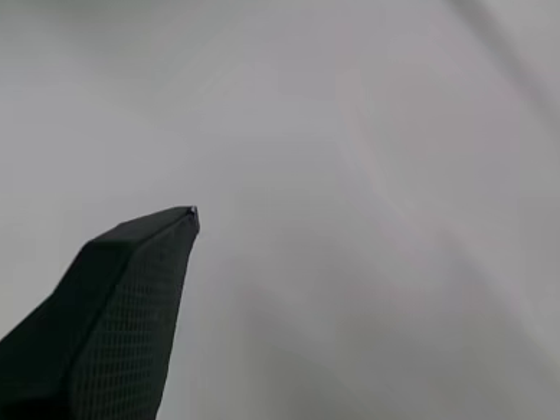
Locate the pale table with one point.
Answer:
(350, 84)

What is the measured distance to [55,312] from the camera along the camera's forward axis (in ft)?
0.22

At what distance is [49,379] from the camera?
0.195ft

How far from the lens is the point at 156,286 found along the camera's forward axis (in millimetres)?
84

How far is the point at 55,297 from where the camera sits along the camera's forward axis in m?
0.07

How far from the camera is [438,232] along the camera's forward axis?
0.19 metres

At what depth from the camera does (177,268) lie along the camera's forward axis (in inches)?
3.77

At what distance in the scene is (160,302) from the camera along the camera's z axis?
8.6cm

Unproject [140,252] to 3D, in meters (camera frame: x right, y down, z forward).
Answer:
(-0.018, 0.006, 0.078)

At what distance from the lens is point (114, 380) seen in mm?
70
